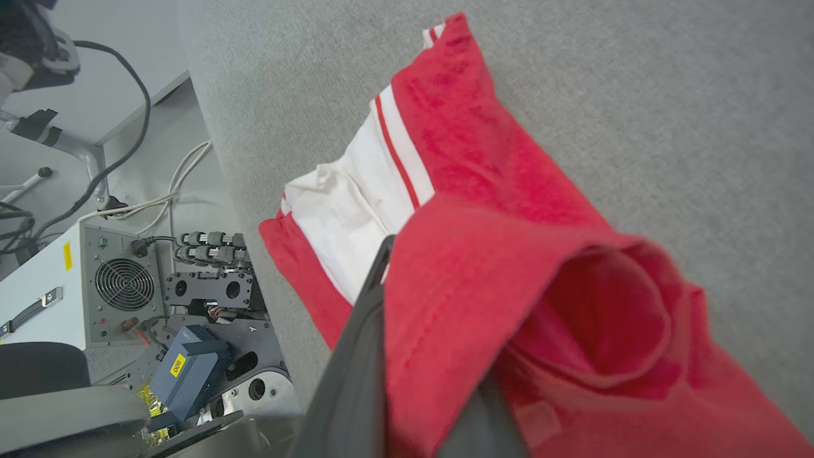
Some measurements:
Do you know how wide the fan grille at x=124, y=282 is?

Approximately 4.4in

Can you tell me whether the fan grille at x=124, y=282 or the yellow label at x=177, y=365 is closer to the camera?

The yellow label

